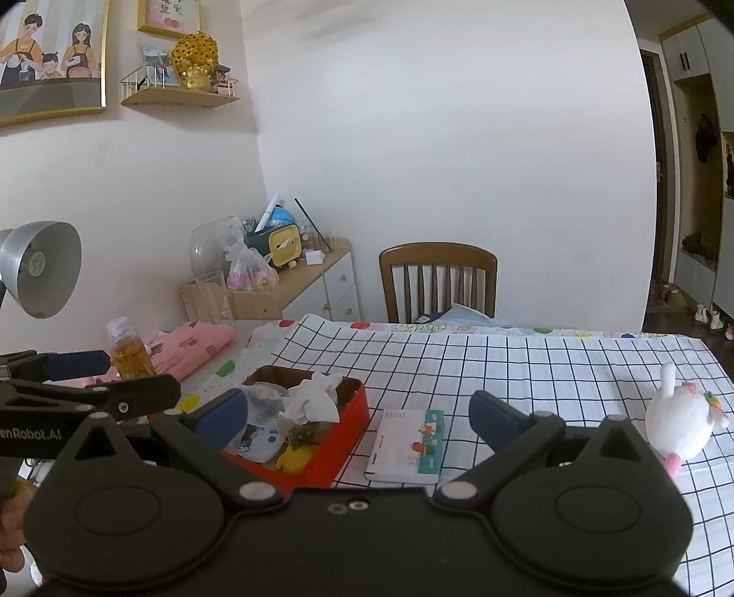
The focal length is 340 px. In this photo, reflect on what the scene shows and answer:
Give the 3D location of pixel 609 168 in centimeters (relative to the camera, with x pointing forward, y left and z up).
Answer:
(93.5, -93.1, 54.0)

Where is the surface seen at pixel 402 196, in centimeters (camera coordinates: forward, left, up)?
(123.9, -16.4, 44.4)

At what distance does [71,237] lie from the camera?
0.355 meters

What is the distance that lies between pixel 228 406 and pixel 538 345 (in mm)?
592

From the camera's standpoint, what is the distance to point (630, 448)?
0.061 metres

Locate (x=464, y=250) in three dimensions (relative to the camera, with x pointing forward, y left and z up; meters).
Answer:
(1.134, -0.365, 0.218)

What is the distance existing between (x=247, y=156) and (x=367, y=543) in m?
1.446

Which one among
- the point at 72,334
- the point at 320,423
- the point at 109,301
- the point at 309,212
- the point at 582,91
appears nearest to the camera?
the point at 320,423

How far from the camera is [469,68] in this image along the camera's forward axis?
37.54 inches

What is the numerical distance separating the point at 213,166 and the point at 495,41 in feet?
3.699

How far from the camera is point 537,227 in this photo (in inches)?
44.39

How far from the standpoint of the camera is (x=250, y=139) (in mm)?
1246

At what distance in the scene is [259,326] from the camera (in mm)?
826

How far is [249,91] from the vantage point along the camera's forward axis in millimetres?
1192

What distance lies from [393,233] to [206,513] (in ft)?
4.335

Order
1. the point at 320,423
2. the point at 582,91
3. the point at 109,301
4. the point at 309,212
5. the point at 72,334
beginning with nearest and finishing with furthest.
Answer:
the point at 320,423
the point at 72,334
the point at 109,301
the point at 582,91
the point at 309,212

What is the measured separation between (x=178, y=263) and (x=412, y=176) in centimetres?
87.3

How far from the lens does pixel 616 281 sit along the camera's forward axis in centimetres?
109.2

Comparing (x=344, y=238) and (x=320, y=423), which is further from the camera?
(x=344, y=238)

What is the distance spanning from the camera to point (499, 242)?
1201 millimetres

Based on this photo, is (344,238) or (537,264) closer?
(537,264)

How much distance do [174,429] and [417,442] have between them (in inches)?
14.27

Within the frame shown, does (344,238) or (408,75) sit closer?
(408,75)
